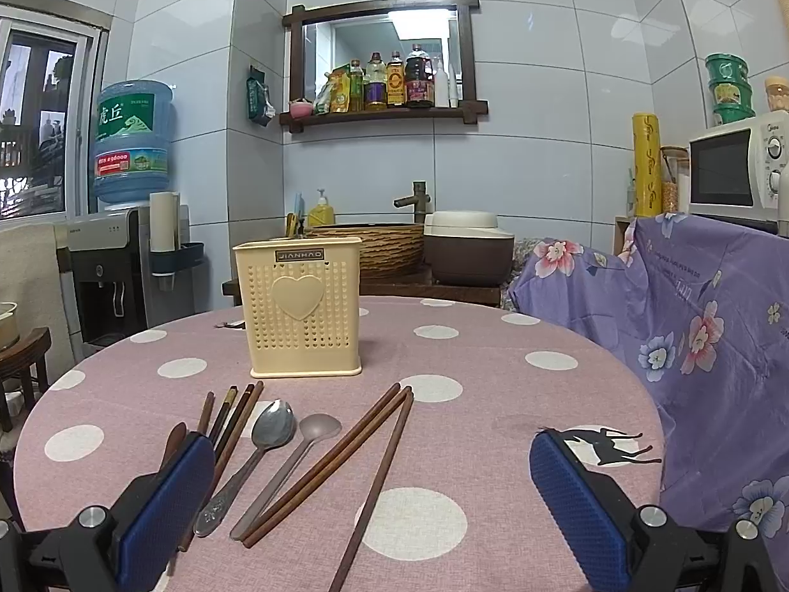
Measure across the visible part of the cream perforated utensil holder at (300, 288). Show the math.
True size: about 12.9 cm
Edges: (243, 309), (358, 306)
Size in pixels = sqrt((358 - 243)^2 + (309 - 306)^2) = 115 px
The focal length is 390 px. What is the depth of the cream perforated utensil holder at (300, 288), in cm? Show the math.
Depth = focal length * true size / size in pixels = 390 * 12.9 / 115 = 43.7 cm
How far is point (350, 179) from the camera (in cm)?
140.0
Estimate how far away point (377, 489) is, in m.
0.256
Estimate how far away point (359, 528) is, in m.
0.217
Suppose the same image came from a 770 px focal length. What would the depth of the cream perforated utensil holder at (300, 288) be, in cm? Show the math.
Depth = focal length * true size / size in pixels = 770 * 12.9 / 115 = 86.4 cm
